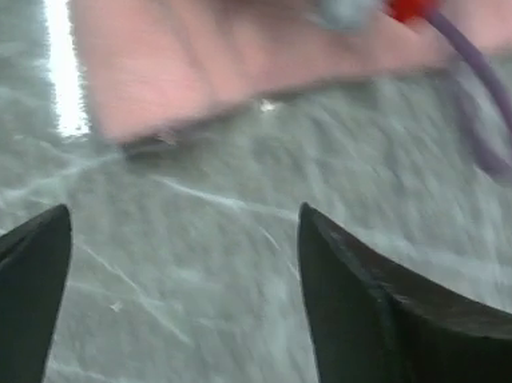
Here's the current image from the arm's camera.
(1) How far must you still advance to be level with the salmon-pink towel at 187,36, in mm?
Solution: That'd be 166mm.
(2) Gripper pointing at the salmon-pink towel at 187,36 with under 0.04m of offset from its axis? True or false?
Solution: False
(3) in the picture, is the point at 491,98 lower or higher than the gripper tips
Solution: The point at 491,98 is higher in the picture.
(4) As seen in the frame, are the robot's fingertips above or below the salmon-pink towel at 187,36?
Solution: The robot's fingertips appear below the salmon-pink towel at 187,36 in the frame.
